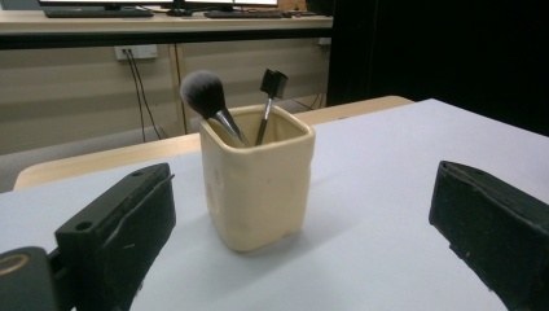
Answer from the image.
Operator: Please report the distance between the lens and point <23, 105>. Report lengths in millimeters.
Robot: It's roughly 1103 mm from the lens.
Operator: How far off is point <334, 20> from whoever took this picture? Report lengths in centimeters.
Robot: The depth is 130.1 cm.
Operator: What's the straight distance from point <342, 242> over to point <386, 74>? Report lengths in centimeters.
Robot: Estimated: 133.3 cm.
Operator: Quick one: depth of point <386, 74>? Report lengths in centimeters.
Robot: 140.8 cm.
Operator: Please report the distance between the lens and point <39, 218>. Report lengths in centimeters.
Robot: Looks like 28.2 cm.
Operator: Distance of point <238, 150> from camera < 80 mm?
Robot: no
